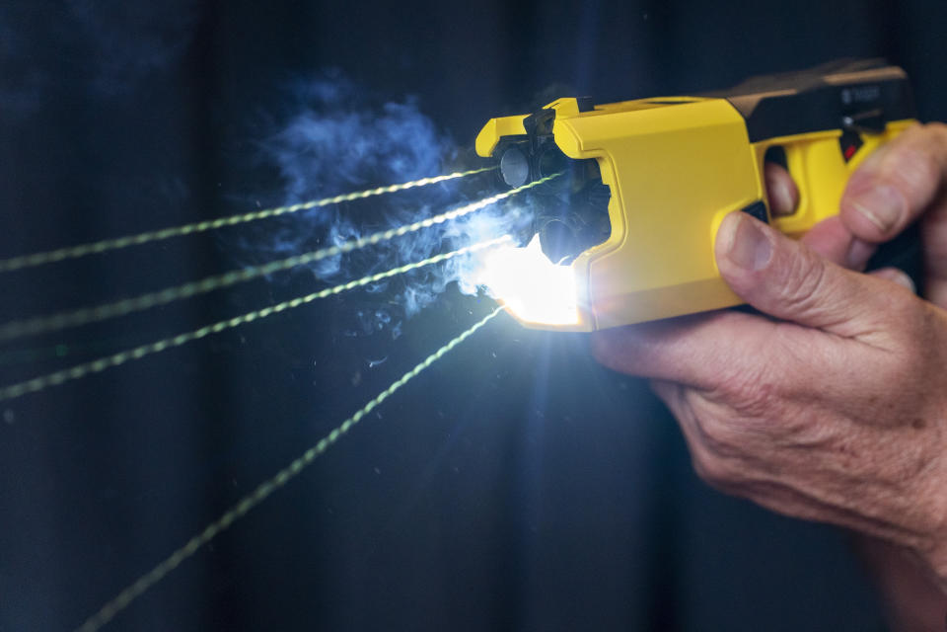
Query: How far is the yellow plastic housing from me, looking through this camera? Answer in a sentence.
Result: I'd estimate 13.8 inches.
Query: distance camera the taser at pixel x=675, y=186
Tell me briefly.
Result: About 13.7 inches.
